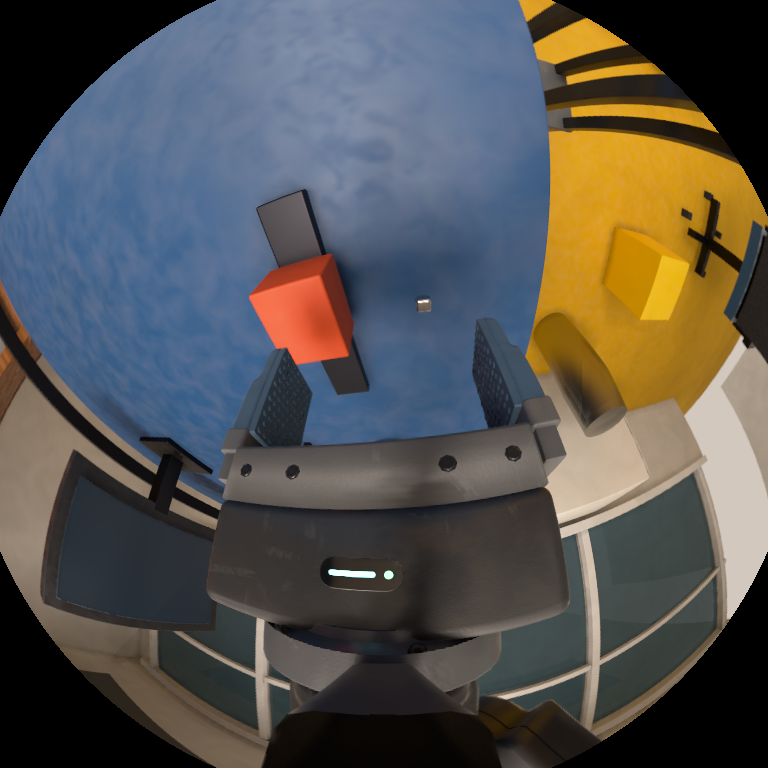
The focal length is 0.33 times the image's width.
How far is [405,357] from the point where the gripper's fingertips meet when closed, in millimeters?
141

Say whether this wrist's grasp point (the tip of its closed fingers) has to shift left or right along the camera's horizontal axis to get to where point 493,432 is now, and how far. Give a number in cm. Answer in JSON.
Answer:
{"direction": "right", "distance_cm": 3.0}

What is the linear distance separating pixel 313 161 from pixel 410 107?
7.9 cm

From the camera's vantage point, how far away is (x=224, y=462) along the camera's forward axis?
8.1 cm

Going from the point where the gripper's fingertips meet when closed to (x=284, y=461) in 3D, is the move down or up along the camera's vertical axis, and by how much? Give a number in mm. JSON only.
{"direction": "down", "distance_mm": 36}

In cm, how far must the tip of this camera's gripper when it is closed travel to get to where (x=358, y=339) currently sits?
12.7

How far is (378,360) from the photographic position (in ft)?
0.894

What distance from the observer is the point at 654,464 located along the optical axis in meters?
1.330

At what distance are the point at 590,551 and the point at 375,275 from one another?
2298mm

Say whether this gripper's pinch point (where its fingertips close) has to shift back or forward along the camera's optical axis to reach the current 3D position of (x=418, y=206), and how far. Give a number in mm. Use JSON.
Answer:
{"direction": "forward", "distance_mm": 23}

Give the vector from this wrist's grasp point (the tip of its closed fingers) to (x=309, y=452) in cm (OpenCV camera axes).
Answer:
(-2.2, 3.3, -6.1)

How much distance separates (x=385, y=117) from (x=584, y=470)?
145.1 cm

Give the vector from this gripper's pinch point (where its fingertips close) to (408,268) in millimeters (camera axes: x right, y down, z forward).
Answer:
(20, -83, 63)

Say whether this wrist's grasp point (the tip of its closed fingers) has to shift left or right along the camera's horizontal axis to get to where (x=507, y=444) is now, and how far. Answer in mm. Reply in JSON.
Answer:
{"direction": "right", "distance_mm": 33}

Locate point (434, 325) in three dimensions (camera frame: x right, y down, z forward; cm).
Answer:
(4.9, -5.7, 23.7)

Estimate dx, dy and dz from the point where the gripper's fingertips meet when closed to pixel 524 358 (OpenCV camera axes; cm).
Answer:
(5.5, 0.3, -4.3)

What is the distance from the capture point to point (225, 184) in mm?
126

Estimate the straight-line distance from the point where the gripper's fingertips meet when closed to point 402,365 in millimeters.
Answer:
149

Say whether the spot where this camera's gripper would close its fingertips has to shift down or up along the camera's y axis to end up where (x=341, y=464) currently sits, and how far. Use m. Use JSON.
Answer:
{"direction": "down", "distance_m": 0.035}

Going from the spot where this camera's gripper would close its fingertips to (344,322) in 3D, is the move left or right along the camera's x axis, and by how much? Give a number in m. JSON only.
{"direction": "left", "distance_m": 0.030}
